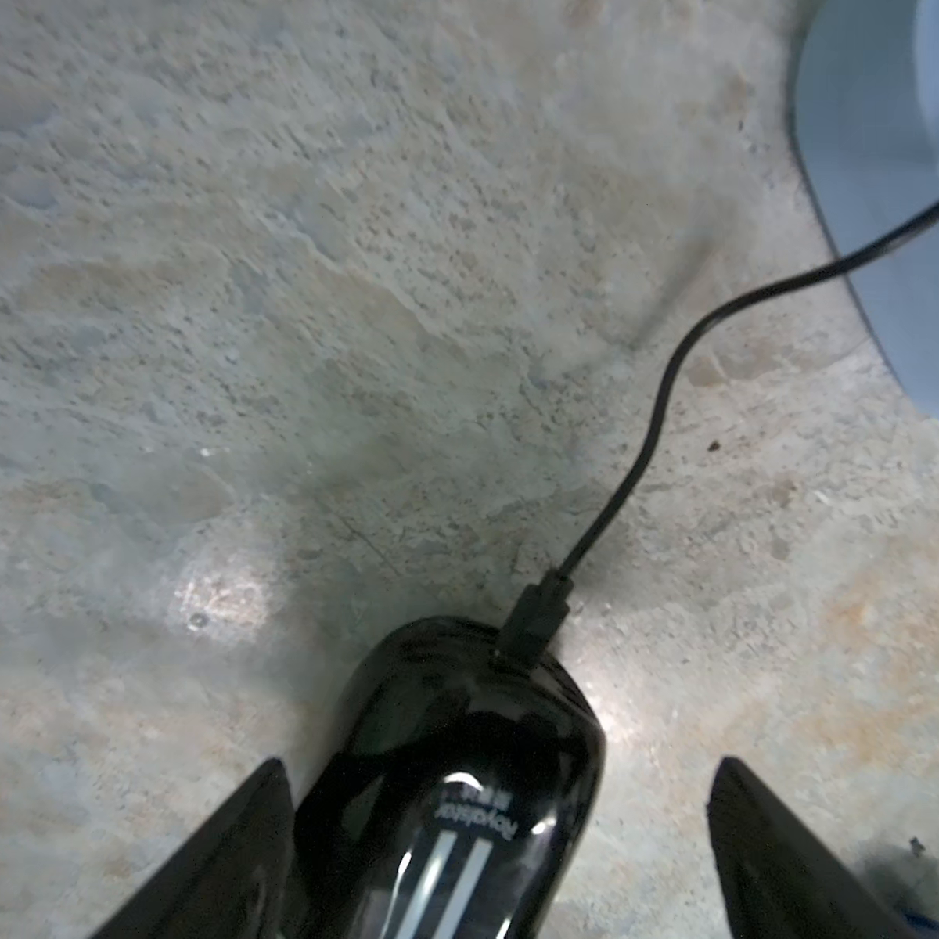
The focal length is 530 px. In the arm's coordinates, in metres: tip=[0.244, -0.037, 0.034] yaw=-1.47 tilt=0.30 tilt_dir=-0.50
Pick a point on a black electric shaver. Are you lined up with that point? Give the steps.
Black electric shaver: at (468, 782)
Going straight down, the gripper lands at: (502, 778)
Error right in the image ~ -0.007 m
Error up in the image ~ 0.007 m
Image right, in the arm's axes = (cos(yaw), sin(yaw)) = (cos(-1.47), sin(-1.47)) = (0.101, -0.995)
Image up, in the arm's axes = (-sin(yaw), cos(yaw)) = (0.995, 0.101)
Move = error right * image right + error up * image up = -0.007 * (0.101, -0.995) + 0.007 * (0.995, 0.101) = (0.006, 0.008) m
New position = tip + move = (0.244, -0.037) + (0.006, 0.008) = (0.250, -0.029) m
Distance to move = sqrt(0.006**2 + 0.008**2) = 0.010 m
Lined up (within 0.02 m)? 0.010 < 0.02, so yes
